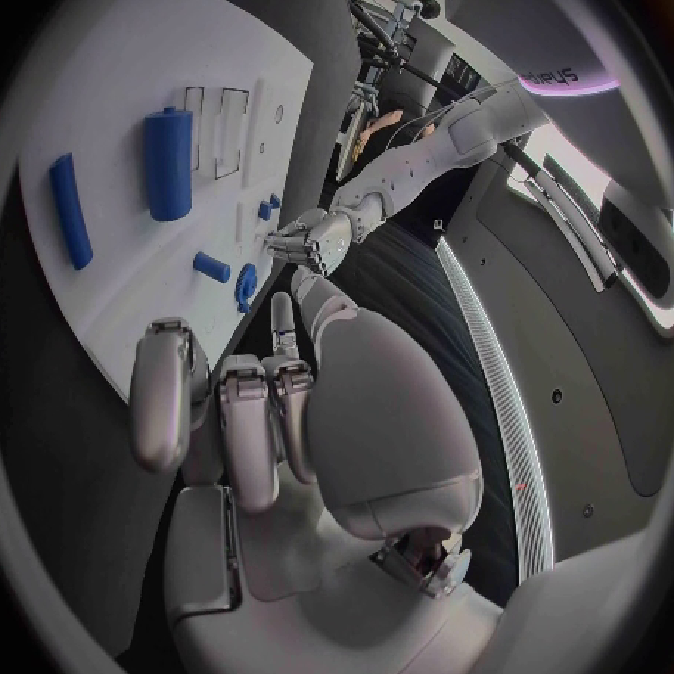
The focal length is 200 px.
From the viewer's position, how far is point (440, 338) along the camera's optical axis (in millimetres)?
1477

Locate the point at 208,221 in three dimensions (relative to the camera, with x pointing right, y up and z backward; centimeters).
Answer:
(-13.7, 9.9, -17.2)

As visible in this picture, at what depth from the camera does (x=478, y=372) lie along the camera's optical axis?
4.841ft

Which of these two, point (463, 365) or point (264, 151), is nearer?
point (264, 151)

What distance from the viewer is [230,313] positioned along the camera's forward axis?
317 mm

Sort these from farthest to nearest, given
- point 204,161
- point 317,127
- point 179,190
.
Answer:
point 317,127 > point 204,161 > point 179,190

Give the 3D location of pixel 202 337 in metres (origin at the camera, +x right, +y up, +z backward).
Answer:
(-0.181, 0.000, -0.231)

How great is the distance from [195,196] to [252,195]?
12.2cm

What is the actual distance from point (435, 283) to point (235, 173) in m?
2.37

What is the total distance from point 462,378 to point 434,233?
271.6 cm

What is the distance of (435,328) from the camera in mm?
1530

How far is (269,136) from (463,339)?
77.45 inches

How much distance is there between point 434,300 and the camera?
1.84 meters

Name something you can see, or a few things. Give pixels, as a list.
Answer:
- bar (70, 207)
- cylinder (168, 162)

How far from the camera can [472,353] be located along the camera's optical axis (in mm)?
1608

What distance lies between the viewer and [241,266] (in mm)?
299

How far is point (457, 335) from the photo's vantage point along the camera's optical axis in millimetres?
1662

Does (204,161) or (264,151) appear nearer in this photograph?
(204,161)
